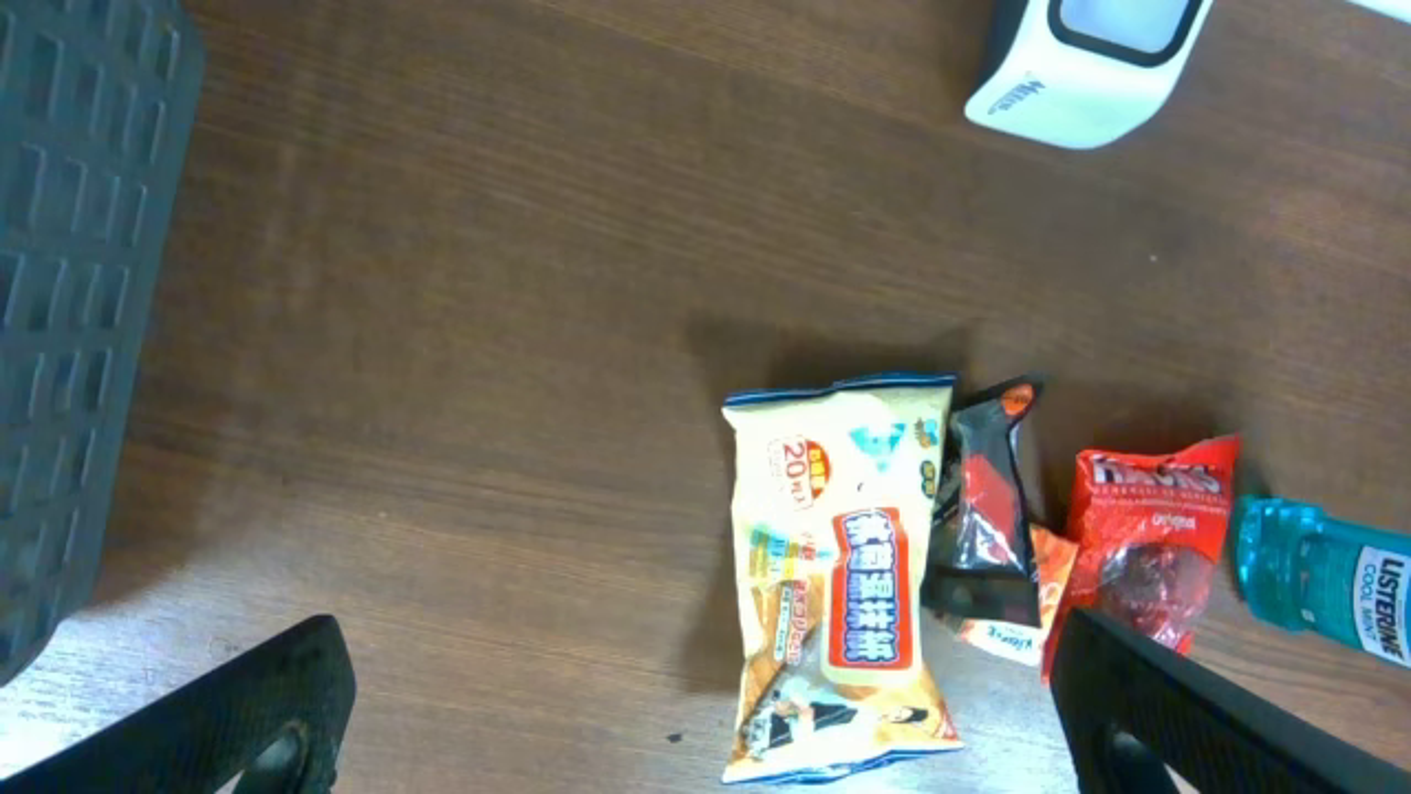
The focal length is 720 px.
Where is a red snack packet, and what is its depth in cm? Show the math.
Location: (1149, 517)
Endpoints: (1078, 548), (1213, 571)
Size in pixels = √((1213 - 1078)² + (571 - 548)²) = 137 px
Real size ≈ 7.7 cm
Depth = focal length · real size / size in pixels = 720 · 7.7 / 137 = 40.5 cm
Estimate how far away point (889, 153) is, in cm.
40.2
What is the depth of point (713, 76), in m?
0.386
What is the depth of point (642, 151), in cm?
38.4
